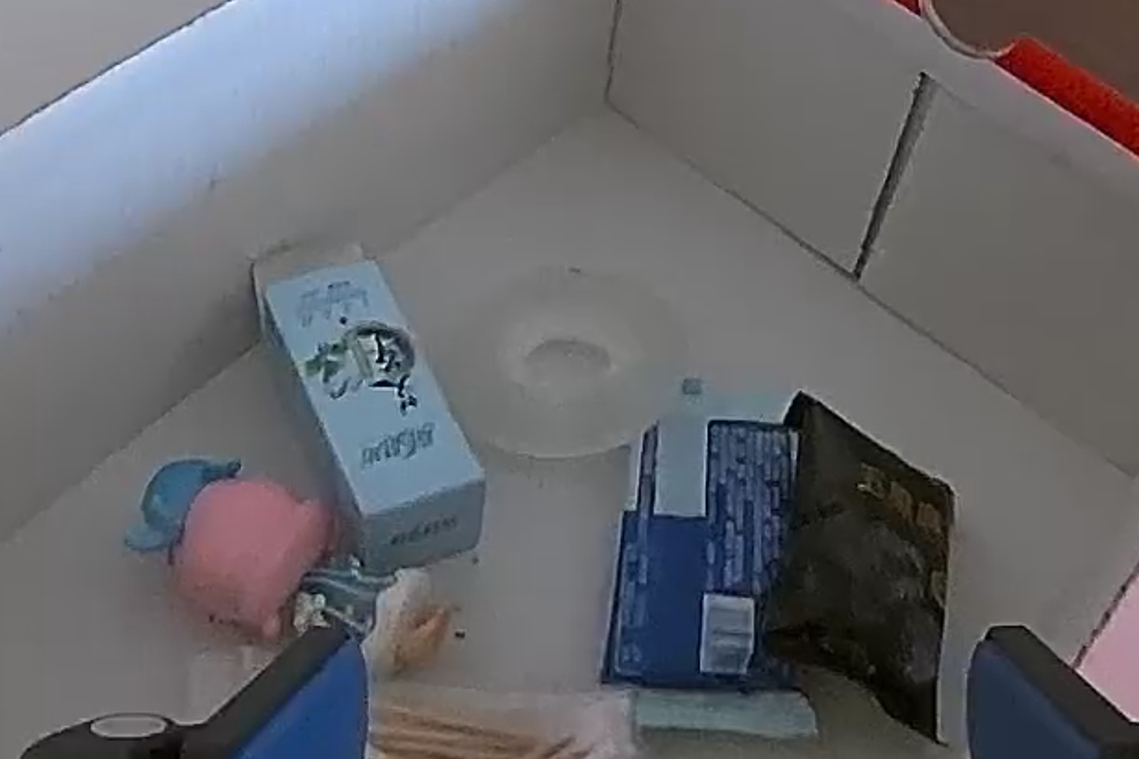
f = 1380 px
Question: Determine if the black snack bag at (860, 569) sits right or left of the light blue carton at (371, 406) in the picture.
Answer: right

Question: Going by the image alone, is the blue packet on the right or the left of the light blue carton at (371, 406)?
Answer: right

Question: Is the 2 centimeters finger gap too small to fit the light blue carton at (371, 406)? (Y/N)
Answer: Y

